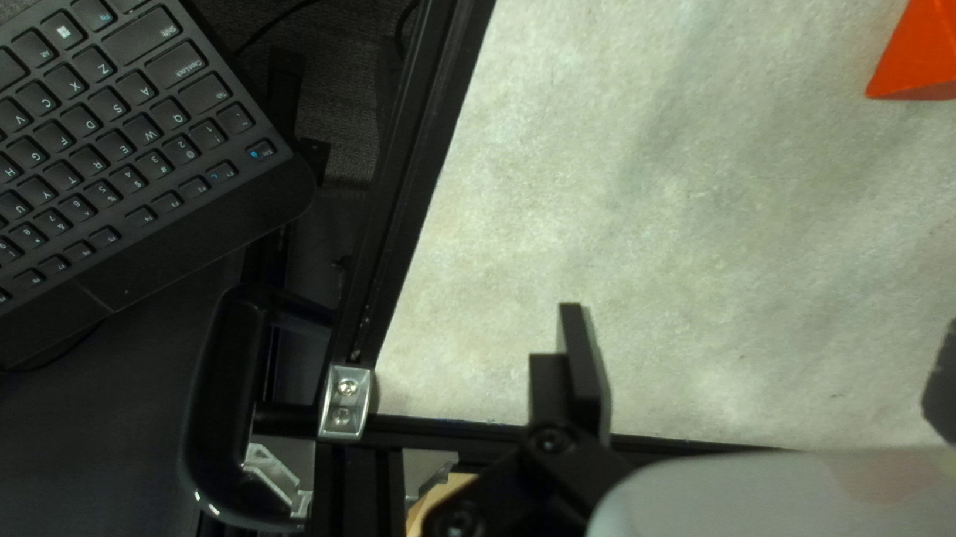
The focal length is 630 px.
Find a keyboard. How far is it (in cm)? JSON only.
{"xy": [110, 133], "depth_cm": 35.1}
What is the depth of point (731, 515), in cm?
7.4
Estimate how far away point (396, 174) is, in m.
0.230
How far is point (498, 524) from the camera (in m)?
0.097
